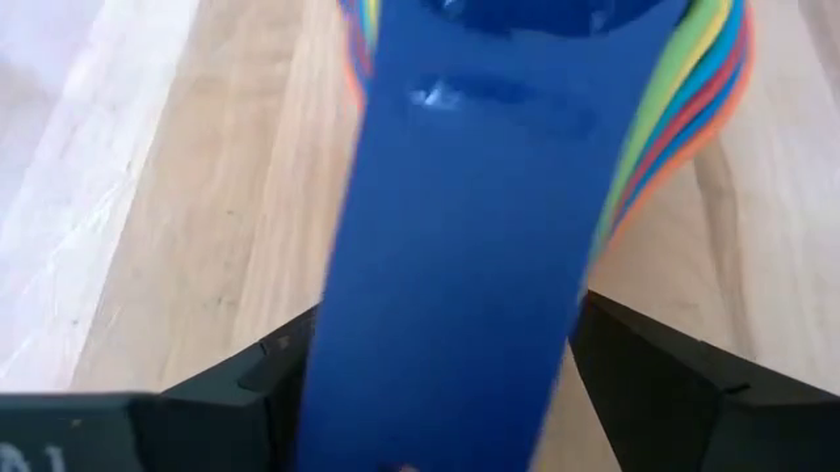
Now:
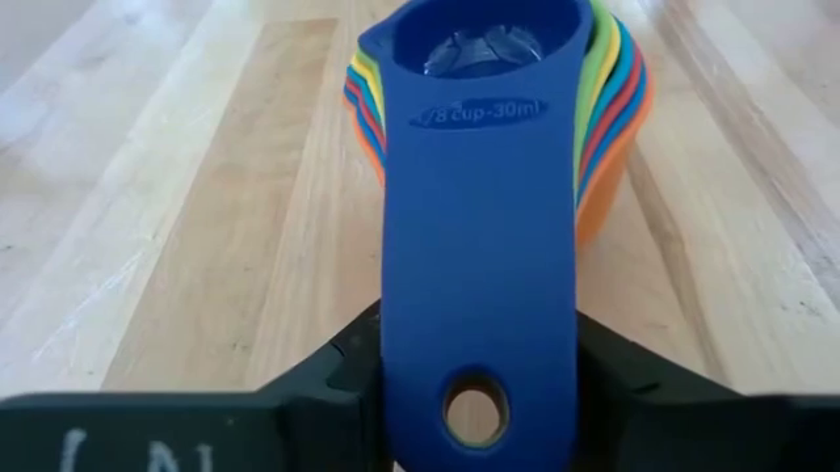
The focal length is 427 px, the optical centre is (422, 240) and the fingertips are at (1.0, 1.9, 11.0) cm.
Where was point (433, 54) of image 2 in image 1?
out of view
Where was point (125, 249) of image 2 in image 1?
[99, 181]
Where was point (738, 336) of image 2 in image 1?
[780, 321]
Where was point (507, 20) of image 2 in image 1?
out of view
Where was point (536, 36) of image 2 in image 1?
out of view
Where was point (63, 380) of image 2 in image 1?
[49, 328]
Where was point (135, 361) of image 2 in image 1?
[118, 313]
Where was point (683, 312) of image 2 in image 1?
[720, 289]
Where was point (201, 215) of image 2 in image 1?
[178, 143]
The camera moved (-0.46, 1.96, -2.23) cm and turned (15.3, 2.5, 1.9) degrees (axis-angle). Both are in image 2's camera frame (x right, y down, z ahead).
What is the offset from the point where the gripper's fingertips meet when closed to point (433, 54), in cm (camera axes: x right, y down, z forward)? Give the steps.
In image 1: out of view, so can't triangulate
Depth by eye: about 9.6 cm
Right of the camera = (x - centre x) * depth / focal length = (433 - 422) * 9.6 / 427 = 0.2 cm
Down from the camera = (y - centre y) * depth / focal length = (54 - 240) * 9.6 / 427 = -4.2 cm
Offset = (right, down, depth) - fingertips = (0.2, -4.2, 9.6) - (1.0, 1.9, 11.0) = (-0.8, -6.1, -1.4) cm
Would closing now pinch that exact spot? no
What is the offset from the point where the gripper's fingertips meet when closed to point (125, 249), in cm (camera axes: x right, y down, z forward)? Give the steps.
In image 1: (99, 181)
Lens distortion: small
Without the rotation = (99, 181) rotated by (-15.3, -2.5, -1.9) degrees = (68, 307)
Disparity in y = 307 - 249 = 58 px
Pixels from centre = 307 - 240 = 67 px
Depth = (focal length * move down - pixels from centre * move ahead) / disparity = (427 * 1.96 - 67 * (-2.23)) / 58 = (836.92 - (-149.41)) / 58 = 986.33 / 58 = 17.0 cm
Right of the camera: about -12.0 cm
Down from the camera: about 0.4 cm
Offset = (right, down, depth) - fingertips = (-12.0, 0.4, 17.0) - (1.0, 1.9, 11.0) = (-13.0, -1.5, 6.0) cm
Would closing now pinch that exact spot? no
